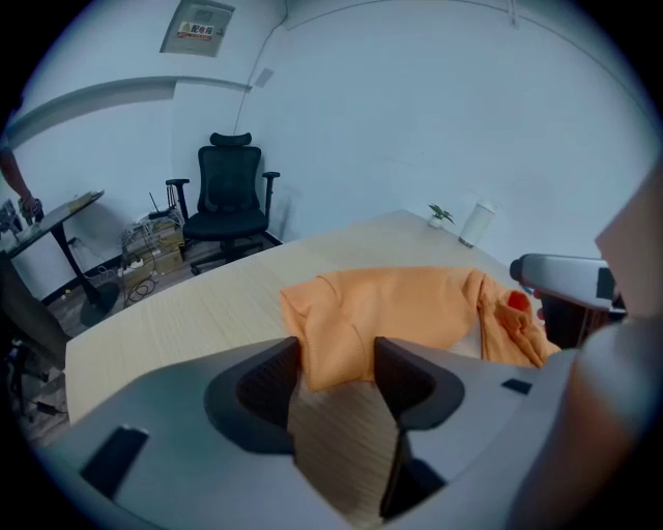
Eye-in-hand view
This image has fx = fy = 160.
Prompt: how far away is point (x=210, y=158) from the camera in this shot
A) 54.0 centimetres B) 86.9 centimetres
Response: B

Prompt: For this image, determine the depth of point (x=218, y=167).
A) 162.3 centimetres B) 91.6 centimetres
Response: B

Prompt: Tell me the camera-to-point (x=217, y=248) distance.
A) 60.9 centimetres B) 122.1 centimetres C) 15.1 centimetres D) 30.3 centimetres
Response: B

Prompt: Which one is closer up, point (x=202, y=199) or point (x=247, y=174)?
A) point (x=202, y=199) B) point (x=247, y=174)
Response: A

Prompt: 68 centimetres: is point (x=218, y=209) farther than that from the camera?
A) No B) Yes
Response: B

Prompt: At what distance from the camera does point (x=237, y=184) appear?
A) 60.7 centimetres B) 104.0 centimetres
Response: B

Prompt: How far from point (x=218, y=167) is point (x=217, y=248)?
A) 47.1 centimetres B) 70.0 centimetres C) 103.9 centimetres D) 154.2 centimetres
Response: B

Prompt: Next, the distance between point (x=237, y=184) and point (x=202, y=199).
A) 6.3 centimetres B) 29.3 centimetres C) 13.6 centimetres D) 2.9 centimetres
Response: B

